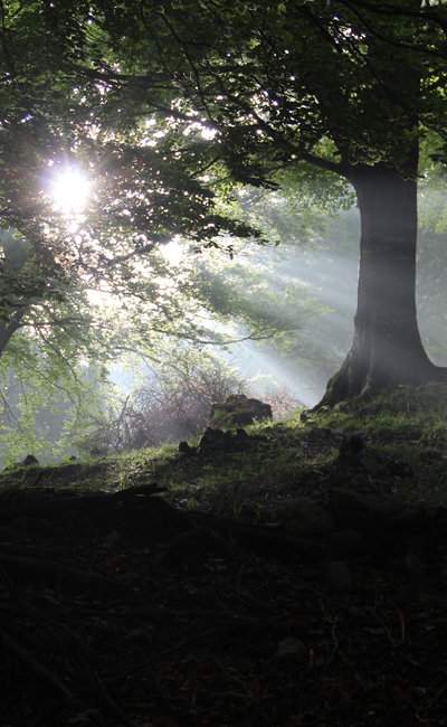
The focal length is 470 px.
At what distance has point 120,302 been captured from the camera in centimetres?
1762

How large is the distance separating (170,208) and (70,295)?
9262 mm

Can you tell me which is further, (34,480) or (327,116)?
(34,480)

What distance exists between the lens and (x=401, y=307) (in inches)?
389

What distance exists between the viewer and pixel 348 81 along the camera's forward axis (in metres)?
4.87

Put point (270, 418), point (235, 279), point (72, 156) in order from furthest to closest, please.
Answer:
point (235, 279) > point (270, 418) > point (72, 156)

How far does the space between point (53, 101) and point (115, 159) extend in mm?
1265

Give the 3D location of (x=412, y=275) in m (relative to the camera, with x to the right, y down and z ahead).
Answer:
(4.07, -1.88, 10.02)

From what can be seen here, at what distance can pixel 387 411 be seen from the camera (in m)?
8.67

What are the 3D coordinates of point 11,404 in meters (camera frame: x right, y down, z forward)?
(-25.71, 4.95, 56.62)

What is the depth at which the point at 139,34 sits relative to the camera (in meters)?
6.32

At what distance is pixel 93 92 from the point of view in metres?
7.86

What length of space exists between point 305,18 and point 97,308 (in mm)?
14187

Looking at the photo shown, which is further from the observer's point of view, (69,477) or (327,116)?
(69,477)

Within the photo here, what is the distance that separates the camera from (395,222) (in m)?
9.91

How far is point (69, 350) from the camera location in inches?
703

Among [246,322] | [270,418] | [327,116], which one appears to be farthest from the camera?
[246,322]

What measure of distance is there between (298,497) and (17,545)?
3245mm

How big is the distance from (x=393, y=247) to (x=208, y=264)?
1526 centimetres

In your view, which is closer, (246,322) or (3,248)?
(3,248)

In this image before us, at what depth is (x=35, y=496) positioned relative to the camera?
4.52 m

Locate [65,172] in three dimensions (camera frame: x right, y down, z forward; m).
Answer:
(-2.59, -3.12, 7.63)

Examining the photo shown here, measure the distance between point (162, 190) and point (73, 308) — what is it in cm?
1012
